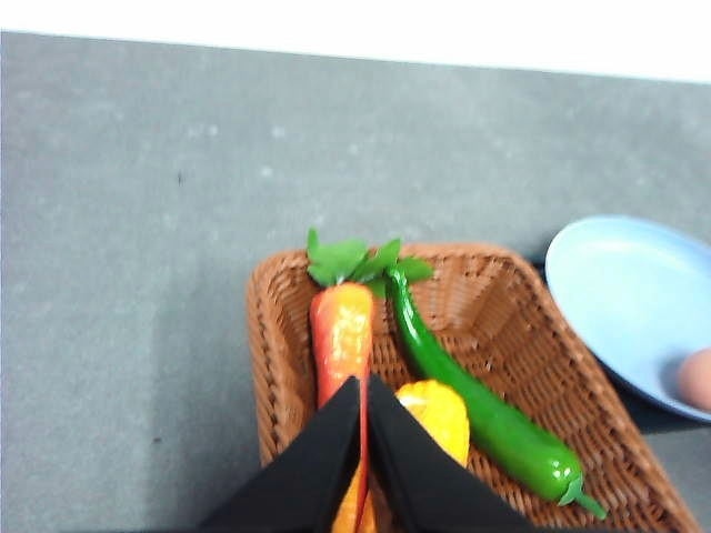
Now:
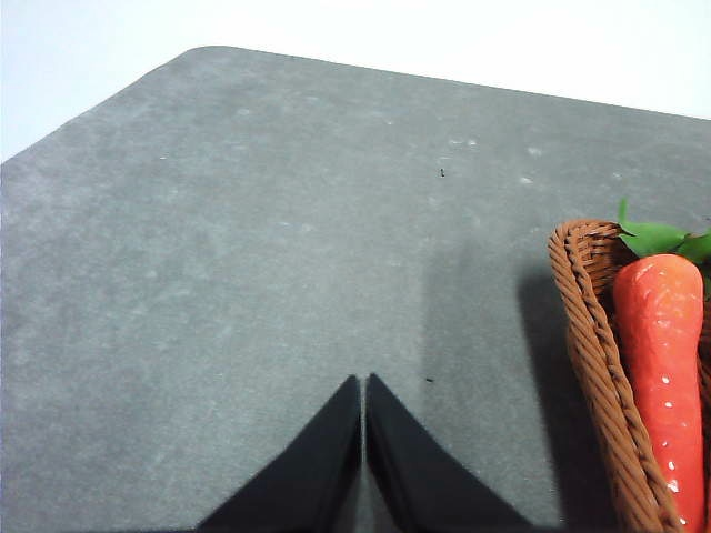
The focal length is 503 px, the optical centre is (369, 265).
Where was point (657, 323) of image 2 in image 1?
[331, 355]
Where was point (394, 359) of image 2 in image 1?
[121, 427]
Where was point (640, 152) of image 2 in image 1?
[379, 116]
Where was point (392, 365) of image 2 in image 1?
[119, 436]
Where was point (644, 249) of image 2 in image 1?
[330, 275]
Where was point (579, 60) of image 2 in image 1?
[319, 15]
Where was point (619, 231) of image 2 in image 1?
[308, 262]
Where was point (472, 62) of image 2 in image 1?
[211, 23]
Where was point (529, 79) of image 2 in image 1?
[275, 37]
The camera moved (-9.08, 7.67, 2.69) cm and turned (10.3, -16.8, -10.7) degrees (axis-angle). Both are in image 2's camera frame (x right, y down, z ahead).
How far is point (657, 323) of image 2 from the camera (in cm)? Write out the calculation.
In image 1: (331, 355)
Lens distortion: small
With the camera's turn undone = (331, 355) rotated by (-10.3, 16.8, 10.7) degrees = (455, 460)
Disparity in x = 455 - 657 = -202 px
Pixels from centre = 455 - 369 = 86 px
Depth = (focal length * move right - pixels from centre * move ahead) / disparity = (503 * (-9.08) - 86 * 2.69) / (-202) = (-4567.24 - 231.34) / (-202) = -4798.58 / (-202) = 23.8 cm
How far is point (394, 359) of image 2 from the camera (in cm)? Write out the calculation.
In image 1: (121, 427)
Lens distortion: small
With the camera's turn undone = (121, 427) rotated by (-10.3, 16.8, 10.7) degrees = (243, 476)
Disparity in x = 243 - 394 = -151 px
Pixels from centre = 243 - 369 = -126 px
Depth = (focal length * move right - pixels from centre * move ahead) / disparity = (503 * (-9.08) - (-126) * 2.69) / (-151) = (-4567.24 - (-338.94)) / (-151) = -4228.3 / (-151) = 28.0 cm
